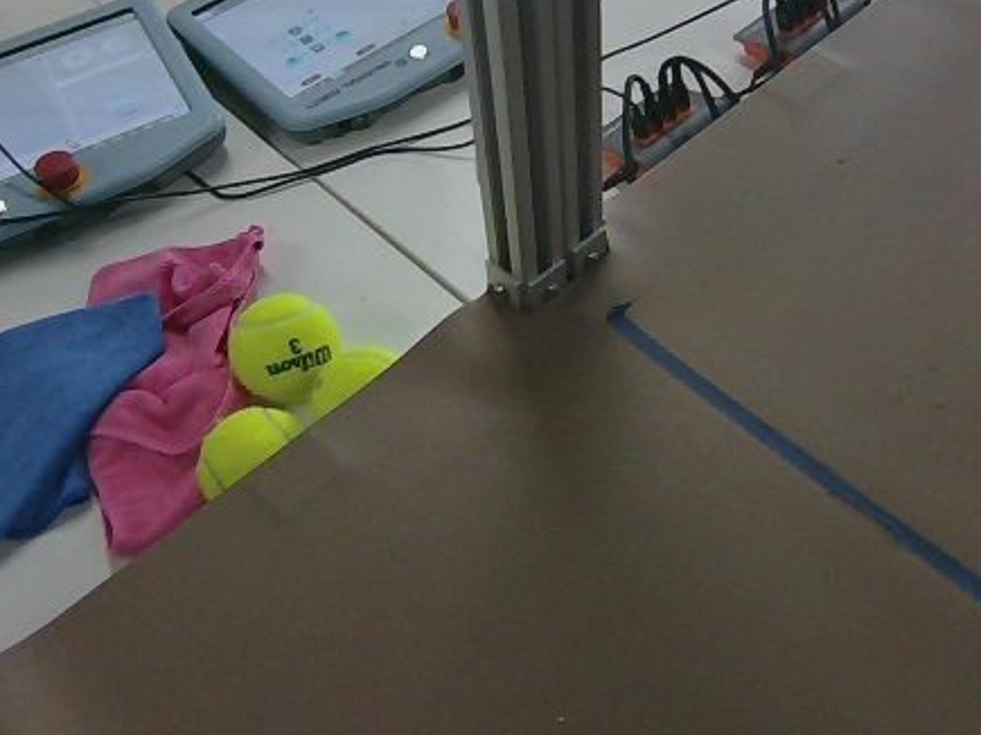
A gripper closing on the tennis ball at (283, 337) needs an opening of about 2 in.
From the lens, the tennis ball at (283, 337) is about 24 in away.
